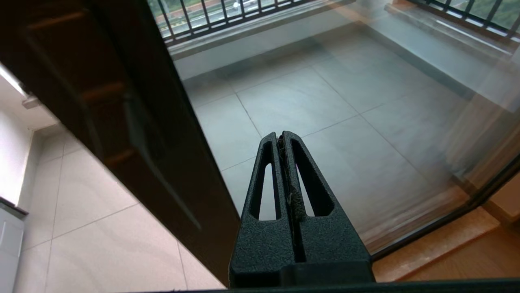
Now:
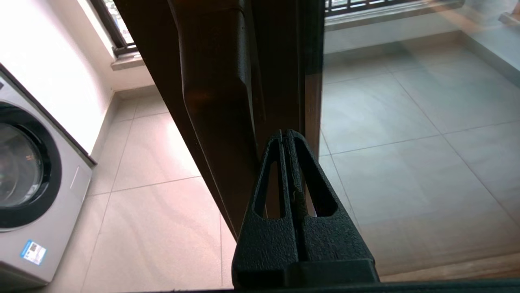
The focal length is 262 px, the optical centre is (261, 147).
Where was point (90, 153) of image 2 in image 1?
[17, 203]
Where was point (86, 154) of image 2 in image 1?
[12, 205]
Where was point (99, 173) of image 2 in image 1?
[33, 222]
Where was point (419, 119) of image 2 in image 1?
[339, 104]
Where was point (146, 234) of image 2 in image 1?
[101, 271]
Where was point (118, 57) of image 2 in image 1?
[29, 94]
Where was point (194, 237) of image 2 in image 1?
[153, 260]
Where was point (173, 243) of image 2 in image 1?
[132, 273]
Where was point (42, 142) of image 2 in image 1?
out of view
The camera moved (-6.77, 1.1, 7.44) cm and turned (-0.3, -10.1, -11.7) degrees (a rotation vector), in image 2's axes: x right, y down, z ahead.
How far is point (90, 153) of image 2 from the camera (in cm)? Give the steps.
Match in image 1: (17, 203)
Lens distortion: small
Corrected for the turn = (17, 203) rotated by (0.3, 10.1, 11.7) degrees = (87, 155)
Disparity in x = 87 - 90 = -3 px, too small to triangulate
Estimated depth ≈ 146.5 cm
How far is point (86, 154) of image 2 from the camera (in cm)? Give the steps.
Match in image 1: (12, 205)
Lens distortion: small
Corrected for the turn = (12, 205) rotated by (0.3, 10.1, 11.7) degrees = (83, 155)
Disparity in x = 83 - 86 = -3 px, too small to triangulate
Estimated depth ≈ 142.3 cm
